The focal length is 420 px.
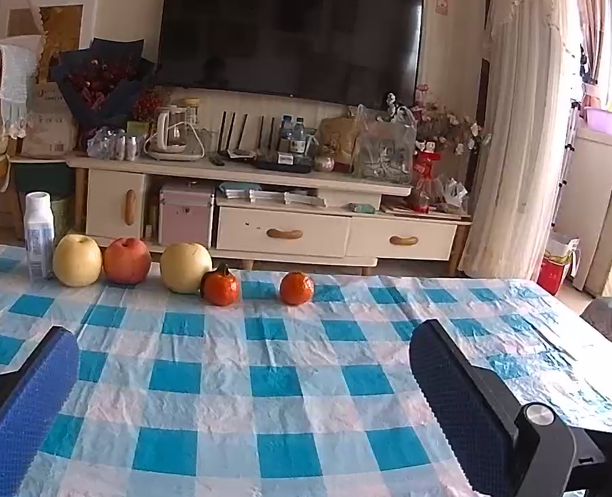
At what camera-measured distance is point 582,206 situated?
82.47 inches

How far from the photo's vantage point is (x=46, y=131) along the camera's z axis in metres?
1.504

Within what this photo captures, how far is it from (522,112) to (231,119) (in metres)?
1.352

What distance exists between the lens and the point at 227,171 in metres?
1.615

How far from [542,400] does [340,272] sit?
4.567ft

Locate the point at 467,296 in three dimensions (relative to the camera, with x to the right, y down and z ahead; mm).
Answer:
(314, 96, 755)

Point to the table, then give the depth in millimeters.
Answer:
(223, 454), 342 millimeters

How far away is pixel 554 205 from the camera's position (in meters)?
1.789

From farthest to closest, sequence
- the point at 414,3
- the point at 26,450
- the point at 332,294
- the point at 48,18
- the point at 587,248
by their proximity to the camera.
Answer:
the point at 587,248 → the point at 414,3 → the point at 48,18 → the point at 332,294 → the point at 26,450

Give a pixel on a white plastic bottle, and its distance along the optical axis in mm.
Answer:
(38,238), 533 mm

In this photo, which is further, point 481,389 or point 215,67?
point 215,67

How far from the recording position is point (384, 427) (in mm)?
409

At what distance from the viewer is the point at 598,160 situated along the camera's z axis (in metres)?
1.983

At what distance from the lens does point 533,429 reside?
7.0 cm

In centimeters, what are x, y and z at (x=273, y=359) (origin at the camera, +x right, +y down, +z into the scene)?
(-3.7, 13.7, 49.9)

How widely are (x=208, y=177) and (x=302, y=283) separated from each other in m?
1.082

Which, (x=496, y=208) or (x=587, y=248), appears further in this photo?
(x=587, y=248)

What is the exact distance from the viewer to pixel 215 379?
44.3cm

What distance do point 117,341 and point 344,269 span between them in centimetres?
144.5
